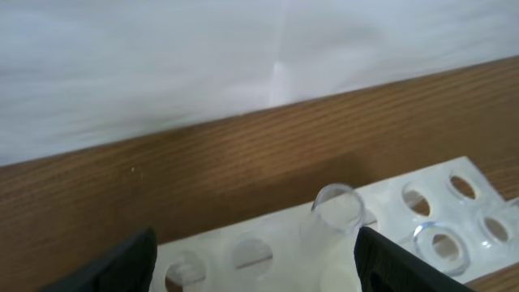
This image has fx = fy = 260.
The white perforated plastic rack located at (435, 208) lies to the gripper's right.
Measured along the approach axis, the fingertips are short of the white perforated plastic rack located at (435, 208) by 3.8 centimeters.
